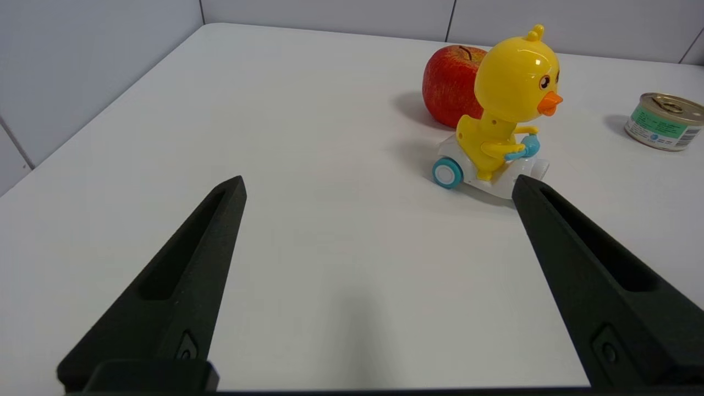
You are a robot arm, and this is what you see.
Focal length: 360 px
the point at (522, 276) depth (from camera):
0.23m
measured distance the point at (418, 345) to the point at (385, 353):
0.02m
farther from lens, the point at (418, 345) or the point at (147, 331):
the point at (418, 345)
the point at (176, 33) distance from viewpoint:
0.50m
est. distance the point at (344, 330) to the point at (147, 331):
0.14m
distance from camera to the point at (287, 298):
0.21m
